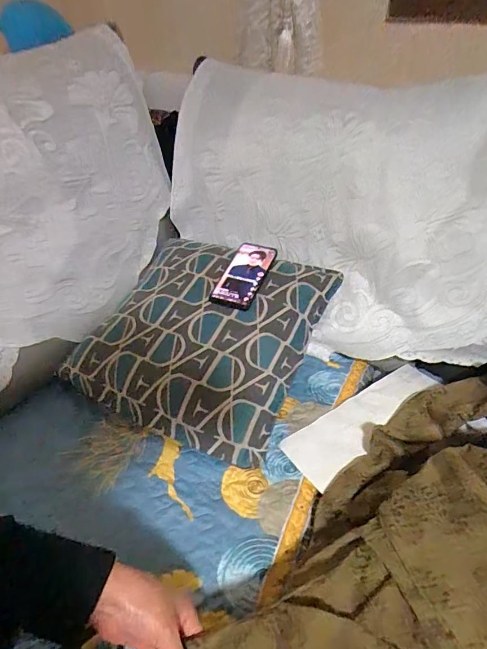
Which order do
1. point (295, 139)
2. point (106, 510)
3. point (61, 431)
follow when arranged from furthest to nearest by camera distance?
1. point (295, 139)
2. point (61, 431)
3. point (106, 510)

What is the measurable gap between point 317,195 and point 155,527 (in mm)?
607

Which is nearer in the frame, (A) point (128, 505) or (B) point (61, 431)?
(A) point (128, 505)

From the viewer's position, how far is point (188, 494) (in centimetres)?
56.3

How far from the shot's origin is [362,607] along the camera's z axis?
398 millimetres

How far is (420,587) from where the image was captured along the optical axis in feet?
1.31

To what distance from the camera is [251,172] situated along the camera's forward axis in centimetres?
78.0

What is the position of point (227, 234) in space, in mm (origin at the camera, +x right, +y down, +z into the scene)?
(-35, -193, 858)

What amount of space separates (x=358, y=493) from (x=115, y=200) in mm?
655

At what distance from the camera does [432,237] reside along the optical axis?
2.276 ft

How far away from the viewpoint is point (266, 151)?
754 millimetres

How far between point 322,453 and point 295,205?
45.3 cm

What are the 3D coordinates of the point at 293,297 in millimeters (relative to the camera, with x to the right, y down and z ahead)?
(86, -46, 691)

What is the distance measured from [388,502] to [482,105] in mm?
657

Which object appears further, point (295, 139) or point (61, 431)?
point (295, 139)

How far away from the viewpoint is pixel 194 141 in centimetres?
79.5

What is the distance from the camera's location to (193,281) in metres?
0.73

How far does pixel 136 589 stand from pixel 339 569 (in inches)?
8.37

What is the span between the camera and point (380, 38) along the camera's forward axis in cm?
97.2

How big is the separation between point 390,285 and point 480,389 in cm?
22.9

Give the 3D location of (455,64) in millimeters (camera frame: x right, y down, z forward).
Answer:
(568, -696, 1068)

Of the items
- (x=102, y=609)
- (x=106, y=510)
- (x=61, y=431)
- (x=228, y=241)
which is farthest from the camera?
(x=228, y=241)

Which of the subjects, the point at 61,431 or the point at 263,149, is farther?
the point at 263,149
